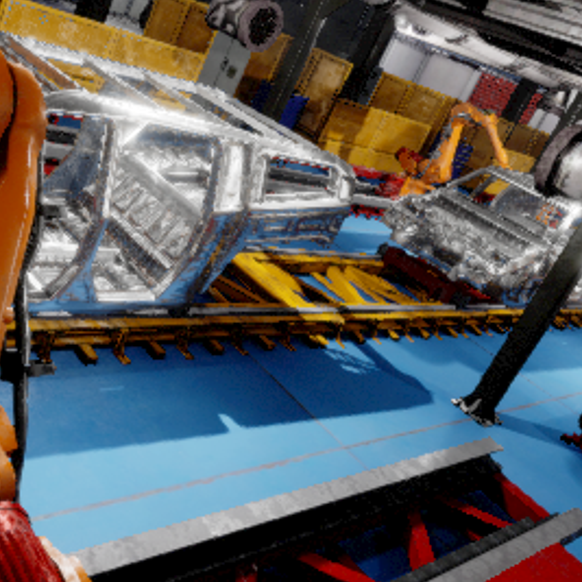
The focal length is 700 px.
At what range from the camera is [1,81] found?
6.34 feet

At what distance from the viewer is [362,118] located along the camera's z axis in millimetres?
16316

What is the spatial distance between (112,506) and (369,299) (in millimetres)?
5538

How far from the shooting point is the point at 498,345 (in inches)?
378

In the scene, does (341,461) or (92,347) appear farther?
(341,461)

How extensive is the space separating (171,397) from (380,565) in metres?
1.65

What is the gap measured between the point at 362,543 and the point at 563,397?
495 cm

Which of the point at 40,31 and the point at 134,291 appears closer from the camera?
the point at 134,291

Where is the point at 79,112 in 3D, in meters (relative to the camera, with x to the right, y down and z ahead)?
(-1.22, -1.04, 3.80)

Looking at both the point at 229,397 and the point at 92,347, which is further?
the point at 229,397

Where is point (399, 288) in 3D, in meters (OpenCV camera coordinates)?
(1.36, -0.09, 9.93)

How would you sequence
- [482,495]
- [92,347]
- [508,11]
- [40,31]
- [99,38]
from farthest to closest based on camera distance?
[99,38], [40,31], [508,11], [482,495], [92,347]

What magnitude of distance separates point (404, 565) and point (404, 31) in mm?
31315

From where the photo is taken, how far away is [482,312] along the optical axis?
9.79 metres

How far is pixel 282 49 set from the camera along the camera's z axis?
52.7ft

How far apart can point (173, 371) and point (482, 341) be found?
522 centimetres

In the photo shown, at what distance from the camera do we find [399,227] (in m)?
9.67

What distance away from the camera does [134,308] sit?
4.76 meters

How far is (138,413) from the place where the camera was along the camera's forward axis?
185 inches

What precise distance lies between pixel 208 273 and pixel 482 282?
472cm

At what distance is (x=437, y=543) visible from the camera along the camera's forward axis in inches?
202

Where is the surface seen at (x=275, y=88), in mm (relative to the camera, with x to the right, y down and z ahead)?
(-215, -2572, 8693)

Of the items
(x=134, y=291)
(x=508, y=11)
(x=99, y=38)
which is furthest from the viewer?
(x=99, y=38)
